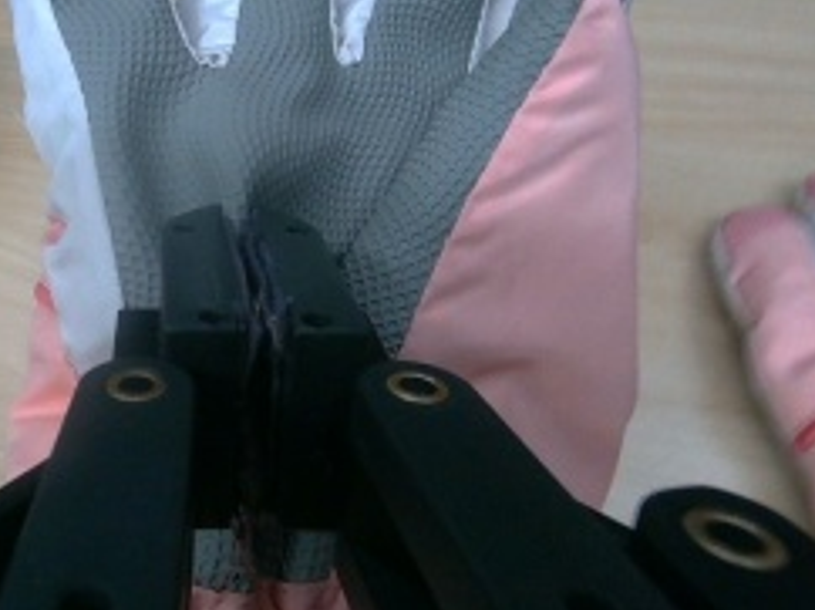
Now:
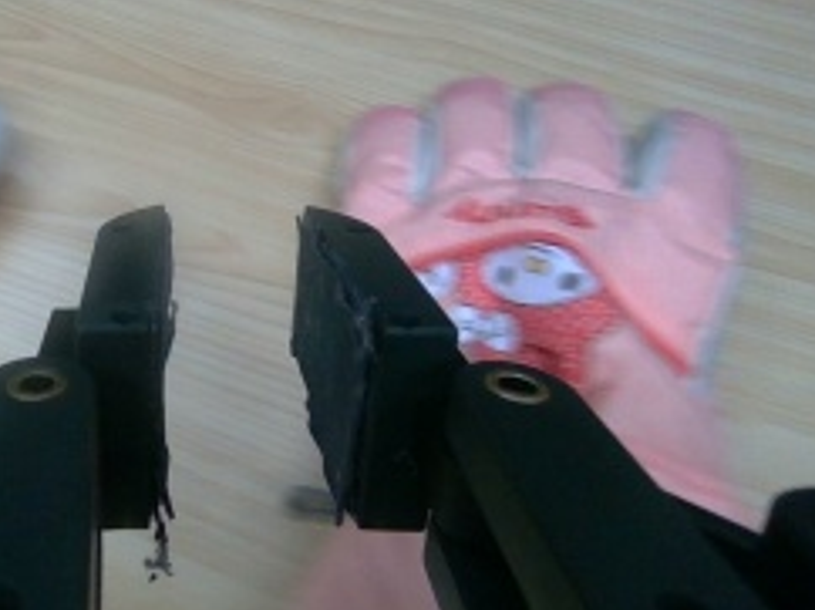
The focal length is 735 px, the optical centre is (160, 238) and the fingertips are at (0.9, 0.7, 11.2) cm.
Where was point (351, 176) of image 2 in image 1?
[748, 294]
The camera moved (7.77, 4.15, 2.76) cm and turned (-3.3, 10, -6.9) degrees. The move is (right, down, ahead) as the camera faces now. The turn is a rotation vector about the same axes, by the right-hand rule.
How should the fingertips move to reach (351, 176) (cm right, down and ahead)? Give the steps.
Same point in image 1: (748, 294)
Lens distortion: small
With the camera's turn undone = (748, 294) rotated by (3.3, -10, 6.9) degrees = (553, 303)
Parallax in x = 553 − 351 = 202 px
Pixels from centre = 553 − 160 = 393 px
Depth = (focal length × move right − pixels from centre × move ahead) ÷ parallax = (735 × 7.77 − 393 × 2.76) ÷ 202 = (5710.95 − 1084.68) ÷ 202 = 4626.27 ÷ 202 = 22.9 cm
Right of the camera = (x − centre x) × depth ÷ focal length = (351 − 160) × 22.9 ÷ 735 = 6.0 cm
Down from the camera = (y − centre y) × depth ÷ focal length = (176 − 238) × 22.9 ÷ 735 = -1.9 cm
From the fingertips = (right, down, depth) − fingertips = (6.0, -1.9, 22.9) − (0.9, 0.7, 11.2) = (5.1, -2.6, 11.7) cm
Between the fingers? no
